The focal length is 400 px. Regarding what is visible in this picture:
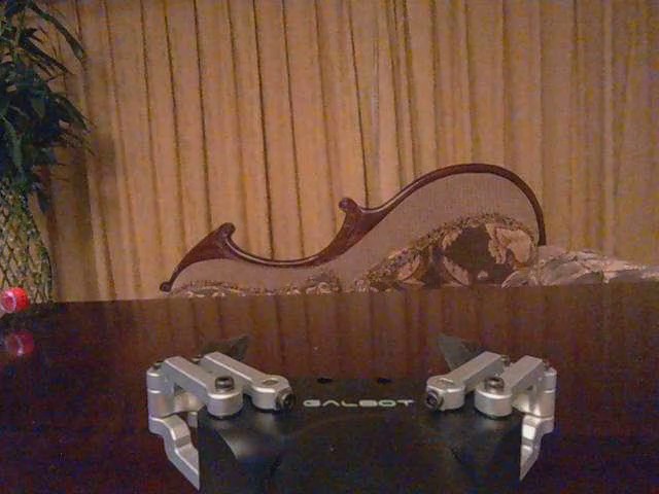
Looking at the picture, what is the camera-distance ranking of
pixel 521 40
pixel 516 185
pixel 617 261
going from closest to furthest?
pixel 617 261 < pixel 516 185 < pixel 521 40

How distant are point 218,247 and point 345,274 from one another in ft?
1.988

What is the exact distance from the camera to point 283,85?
2258 millimetres

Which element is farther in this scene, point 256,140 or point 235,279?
point 256,140

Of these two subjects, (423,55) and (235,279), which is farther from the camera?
(423,55)

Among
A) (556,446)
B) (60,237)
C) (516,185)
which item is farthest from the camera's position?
(60,237)

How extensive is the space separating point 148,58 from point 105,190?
0.833 meters

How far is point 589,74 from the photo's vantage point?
2.066m

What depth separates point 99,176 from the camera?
2.450 meters

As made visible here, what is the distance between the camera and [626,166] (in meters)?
2.085

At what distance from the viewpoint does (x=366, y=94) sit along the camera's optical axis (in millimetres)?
2201

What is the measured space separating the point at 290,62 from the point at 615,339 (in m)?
2.237

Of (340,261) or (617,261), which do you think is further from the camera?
(340,261)

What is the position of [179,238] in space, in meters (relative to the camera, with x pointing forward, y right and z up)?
(2.454, -0.886, 0.069)

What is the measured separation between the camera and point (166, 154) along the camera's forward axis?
238.9 centimetres

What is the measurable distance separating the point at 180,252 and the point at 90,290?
66.9 centimetres

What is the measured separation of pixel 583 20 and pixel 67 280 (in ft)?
10.895

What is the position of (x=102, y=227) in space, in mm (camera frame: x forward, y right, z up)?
(2477, -1377, 134)

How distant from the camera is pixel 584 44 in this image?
2057 millimetres

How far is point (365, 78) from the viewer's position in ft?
7.199

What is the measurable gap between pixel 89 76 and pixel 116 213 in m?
0.836

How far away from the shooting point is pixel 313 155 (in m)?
2.283

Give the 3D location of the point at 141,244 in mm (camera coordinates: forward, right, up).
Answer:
(2476, -1131, 32)
